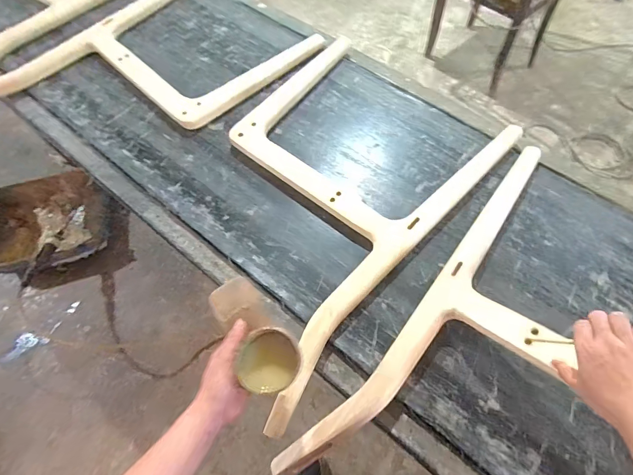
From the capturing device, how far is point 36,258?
1.371 m

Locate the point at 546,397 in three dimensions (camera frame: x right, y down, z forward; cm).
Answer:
(37.6, 26.1, 55.7)

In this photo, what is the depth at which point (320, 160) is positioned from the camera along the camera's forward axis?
0.803 meters

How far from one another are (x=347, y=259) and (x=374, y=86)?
484 mm

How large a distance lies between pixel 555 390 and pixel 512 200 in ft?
1.157

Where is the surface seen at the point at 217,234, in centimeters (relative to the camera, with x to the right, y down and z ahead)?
(-19.2, -0.6, 74.4)

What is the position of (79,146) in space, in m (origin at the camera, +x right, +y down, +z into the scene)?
(-0.539, -0.210, 0.900)

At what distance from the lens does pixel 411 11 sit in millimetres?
2232

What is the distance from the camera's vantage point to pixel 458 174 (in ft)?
2.409

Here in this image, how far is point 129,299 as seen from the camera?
4.834 feet

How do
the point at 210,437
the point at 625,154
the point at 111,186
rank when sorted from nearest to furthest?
the point at 210,437, the point at 111,186, the point at 625,154

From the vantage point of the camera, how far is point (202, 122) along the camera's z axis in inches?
34.51

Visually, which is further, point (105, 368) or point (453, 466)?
point (105, 368)

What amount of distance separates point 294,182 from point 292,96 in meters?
0.261

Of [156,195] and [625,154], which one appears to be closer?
[156,195]

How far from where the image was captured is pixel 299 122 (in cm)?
86.3

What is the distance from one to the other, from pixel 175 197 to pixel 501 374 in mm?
708

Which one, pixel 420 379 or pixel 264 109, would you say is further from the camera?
pixel 264 109

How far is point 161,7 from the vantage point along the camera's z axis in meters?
1.098

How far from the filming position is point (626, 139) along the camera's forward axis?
1554 mm

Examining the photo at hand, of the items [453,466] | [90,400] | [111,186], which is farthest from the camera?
[90,400]

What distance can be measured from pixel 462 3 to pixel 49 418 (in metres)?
2.528

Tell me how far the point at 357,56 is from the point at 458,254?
0.625m
